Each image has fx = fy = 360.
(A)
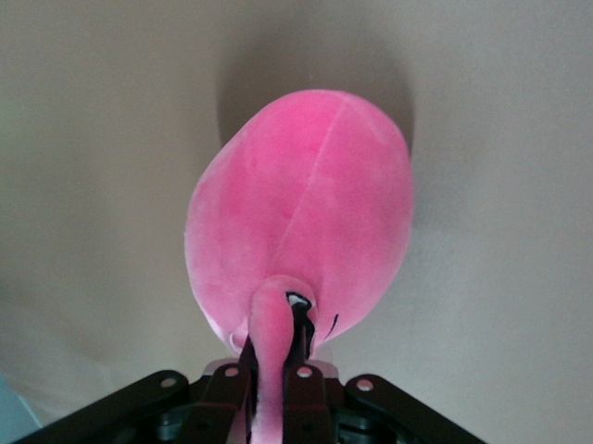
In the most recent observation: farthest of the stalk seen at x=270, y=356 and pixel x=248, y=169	pixel x=248, y=169
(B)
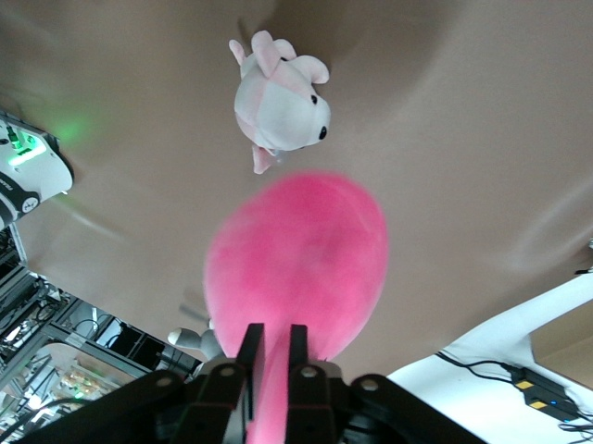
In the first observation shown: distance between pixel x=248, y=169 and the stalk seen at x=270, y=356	9.1 cm
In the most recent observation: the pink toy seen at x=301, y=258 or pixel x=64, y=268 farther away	pixel x=64, y=268
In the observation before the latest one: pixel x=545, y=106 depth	21.6 cm
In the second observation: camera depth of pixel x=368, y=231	19.5 cm
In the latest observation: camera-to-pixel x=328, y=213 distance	19.7 cm
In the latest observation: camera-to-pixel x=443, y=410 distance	103.7 cm
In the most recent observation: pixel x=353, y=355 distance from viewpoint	99.3 cm
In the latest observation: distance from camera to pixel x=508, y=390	86.4 cm
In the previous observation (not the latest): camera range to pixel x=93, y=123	33.4 cm
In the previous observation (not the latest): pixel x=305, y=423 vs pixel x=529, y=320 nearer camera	pixel x=305, y=423
